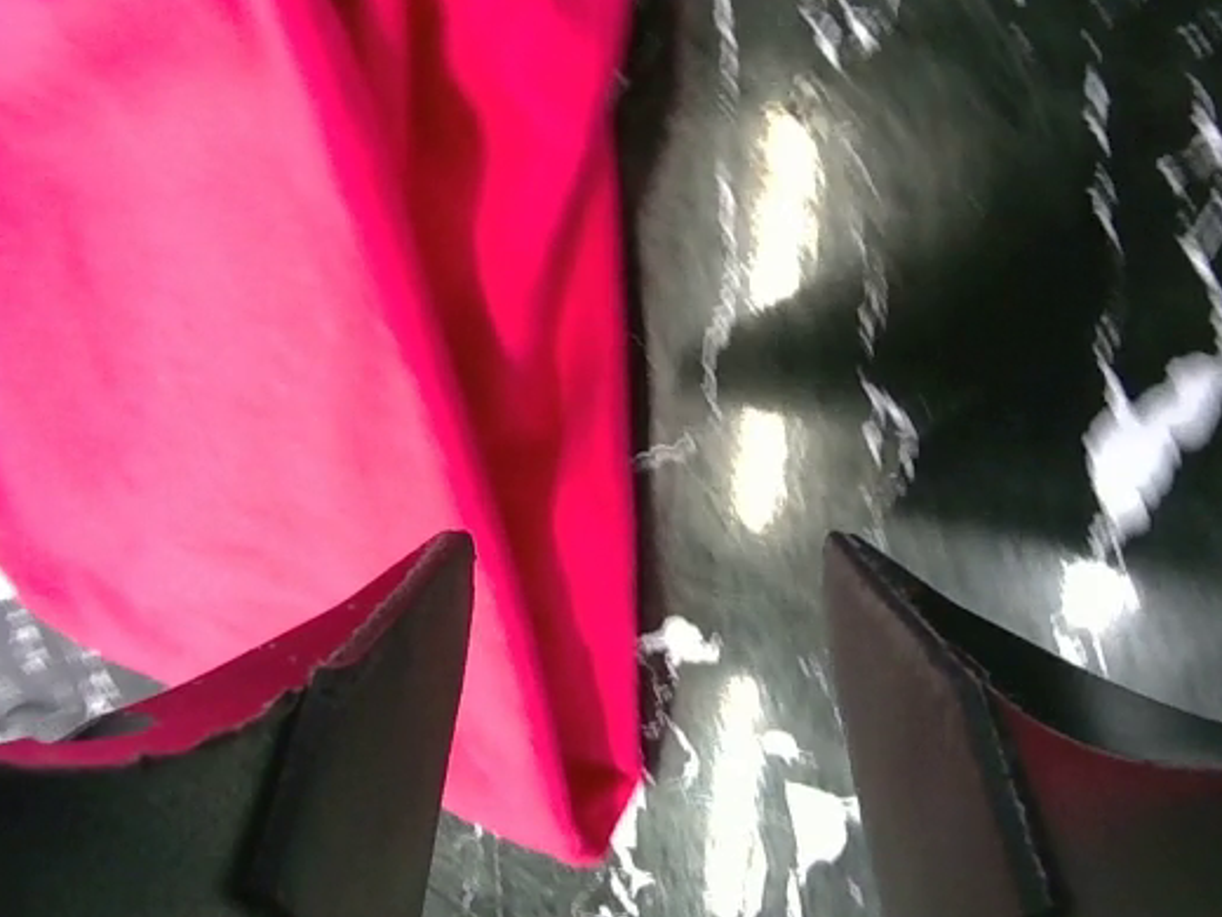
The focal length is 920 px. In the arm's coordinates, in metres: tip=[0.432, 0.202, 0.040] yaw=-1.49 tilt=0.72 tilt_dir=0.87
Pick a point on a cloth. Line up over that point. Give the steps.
Cloth: at (257, 273)
Where the gripper would land: (730, 481)
Error right in the picture ~ -0.071 m
Error up in the picture ~ 0.040 m
Picture right, in the arm's axes = (cos(yaw), sin(yaw)) = (cos(-1.49), sin(-1.49)) = (0.081, -0.997)
Picture up, in the arm's axes = (-sin(yaw), cos(yaw)) = (0.997, 0.081)
Move = error right * picture right + error up * picture up = -0.071 * (0.081, -0.997) + 0.040 * (0.997, 0.081) = (0.034, 0.074) m
New position = tip + move = (0.432, 0.202) + (0.034, 0.074) = (0.466, 0.276) m
Length of the move = sqrt(0.034**2 + 0.074**2) = 0.081 m
Lined up already (within 0.02 m)? 0.081 >= 0.02, so no
